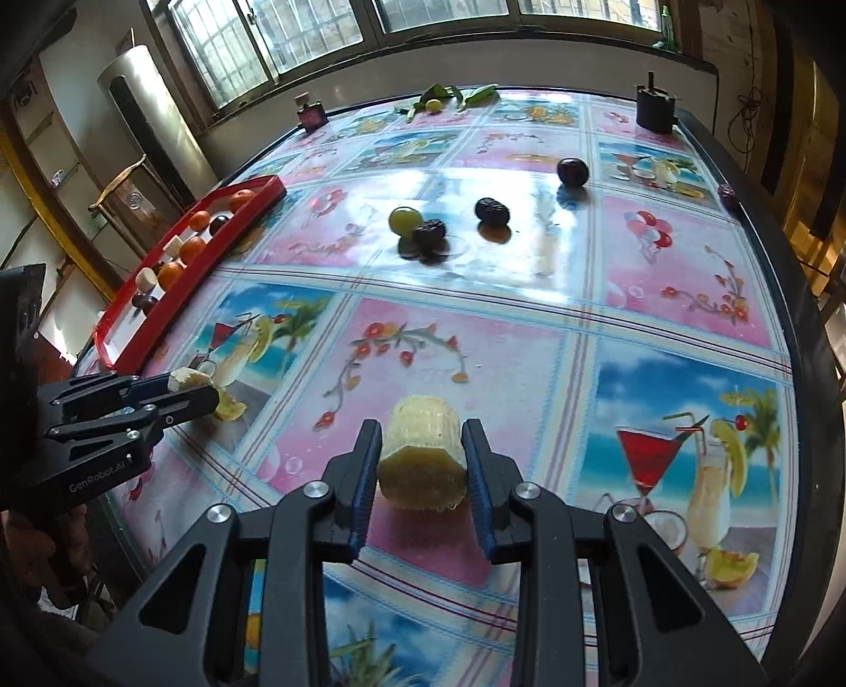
Prompt: Is the gripper opening of 0.04 m too narrow to fit around the pale cut cylinder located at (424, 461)?
Response: nope

Prompt: The pale cut cylinder doesn't move, so does the small perfume bottle have to travel farther from the camera or closer to the camera to get to it?
Response: closer

Prompt: Say whether the pale cut cylinder appears up or down from the small perfume bottle in the image.
Response: down

